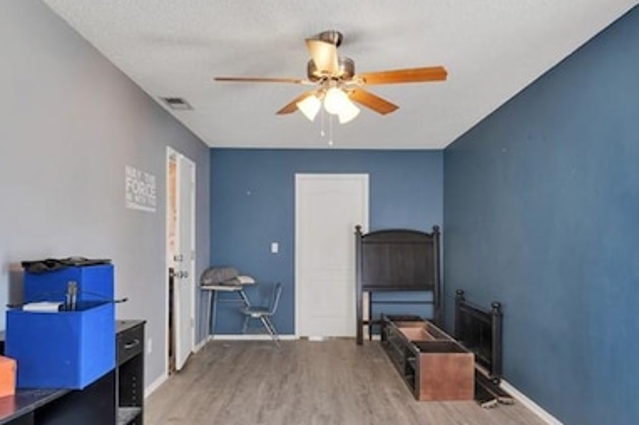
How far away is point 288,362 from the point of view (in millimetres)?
4410

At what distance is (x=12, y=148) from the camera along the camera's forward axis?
2019mm

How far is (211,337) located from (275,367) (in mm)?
1437

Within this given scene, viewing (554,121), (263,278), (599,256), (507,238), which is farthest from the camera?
(263,278)

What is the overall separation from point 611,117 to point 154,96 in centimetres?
316

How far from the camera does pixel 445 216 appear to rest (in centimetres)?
550

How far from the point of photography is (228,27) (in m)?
2.47

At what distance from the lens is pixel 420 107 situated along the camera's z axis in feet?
12.9

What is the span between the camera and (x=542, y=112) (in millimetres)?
3141

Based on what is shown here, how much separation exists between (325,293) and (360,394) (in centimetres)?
212

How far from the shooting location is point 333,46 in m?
2.25

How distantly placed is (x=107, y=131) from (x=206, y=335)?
10.0 ft

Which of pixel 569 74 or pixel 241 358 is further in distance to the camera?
pixel 241 358

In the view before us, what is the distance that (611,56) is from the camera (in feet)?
7.87

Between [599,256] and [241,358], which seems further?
[241,358]

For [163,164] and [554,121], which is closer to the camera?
[554,121]

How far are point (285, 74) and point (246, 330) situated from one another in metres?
3.40

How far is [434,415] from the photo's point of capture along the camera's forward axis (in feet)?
9.92

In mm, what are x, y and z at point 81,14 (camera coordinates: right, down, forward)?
(-1215, -1000, 2370)

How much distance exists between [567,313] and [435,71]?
174cm

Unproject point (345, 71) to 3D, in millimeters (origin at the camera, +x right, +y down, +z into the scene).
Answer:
(146, -770, 2520)

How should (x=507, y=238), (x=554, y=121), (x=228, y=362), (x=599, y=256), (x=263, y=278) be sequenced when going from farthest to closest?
1. (x=263, y=278)
2. (x=228, y=362)
3. (x=507, y=238)
4. (x=554, y=121)
5. (x=599, y=256)

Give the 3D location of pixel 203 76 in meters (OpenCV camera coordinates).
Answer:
(-0.81, -0.94, 3.19)
